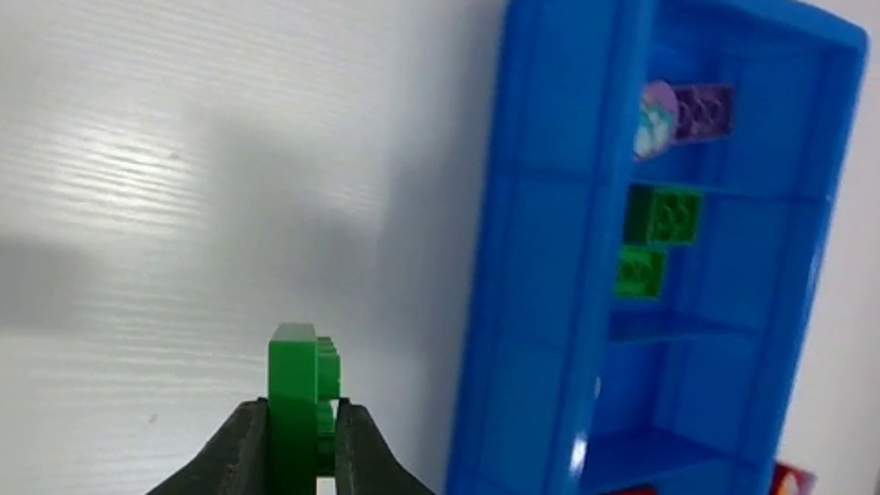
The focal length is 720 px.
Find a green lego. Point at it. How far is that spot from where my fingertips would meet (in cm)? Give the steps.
Where the fingertips would meet: pixel (303, 416), depth ≈ 14.9 cm
Green lego: pixel (663, 214), depth ≈ 42.5 cm
Ahead = object depth - fingertip depth = 42.5 - 14.9 = 27.6 cm
Right of the fingertips ≈ 20.1 cm
Down from the fingertips ≈ -8.5 cm
Distance = √(ahead² + right² + down²) = √(27.6² + 20.1² + (-8.5)²) = 35.2 cm
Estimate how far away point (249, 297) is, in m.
0.318
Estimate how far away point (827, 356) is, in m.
0.636
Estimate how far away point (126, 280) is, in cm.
28.7
